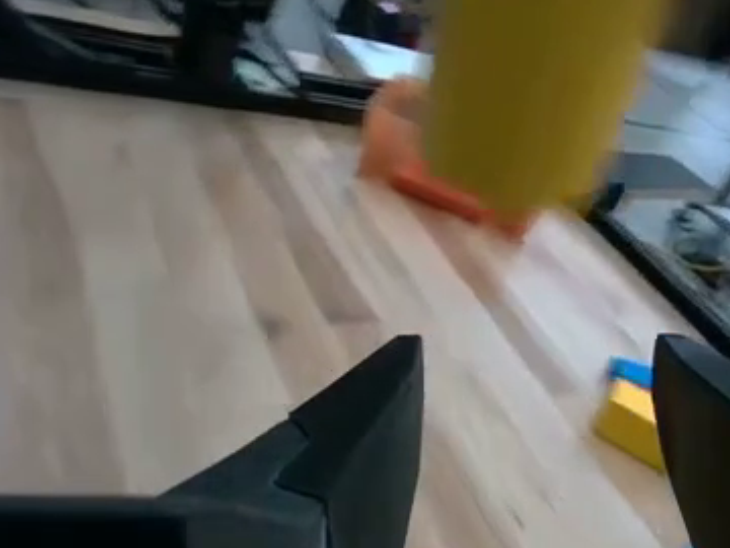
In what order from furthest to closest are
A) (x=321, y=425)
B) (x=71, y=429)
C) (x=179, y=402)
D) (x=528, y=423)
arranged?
(x=528, y=423)
(x=179, y=402)
(x=71, y=429)
(x=321, y=425)

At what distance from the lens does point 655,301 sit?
0.608 m

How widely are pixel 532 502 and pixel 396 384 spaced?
31.0cm

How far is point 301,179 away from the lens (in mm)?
575

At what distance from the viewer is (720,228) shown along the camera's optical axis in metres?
3.090

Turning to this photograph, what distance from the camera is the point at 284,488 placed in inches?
2.49

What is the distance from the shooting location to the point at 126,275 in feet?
1.354

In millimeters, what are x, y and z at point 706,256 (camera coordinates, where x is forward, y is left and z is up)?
(2939, -1636, 81)

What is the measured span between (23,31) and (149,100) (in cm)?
10.2

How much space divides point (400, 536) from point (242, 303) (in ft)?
1.119

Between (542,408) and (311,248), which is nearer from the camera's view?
(542,408)

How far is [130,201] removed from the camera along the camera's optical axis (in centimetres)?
47.2

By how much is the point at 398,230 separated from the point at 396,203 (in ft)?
0.146

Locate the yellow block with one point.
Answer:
[564,49]

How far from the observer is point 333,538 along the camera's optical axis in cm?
6.4

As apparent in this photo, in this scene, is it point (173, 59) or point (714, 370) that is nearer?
point (714, 370)

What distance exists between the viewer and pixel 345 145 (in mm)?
658

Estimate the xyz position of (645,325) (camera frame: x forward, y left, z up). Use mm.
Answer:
(561, -252, -47)
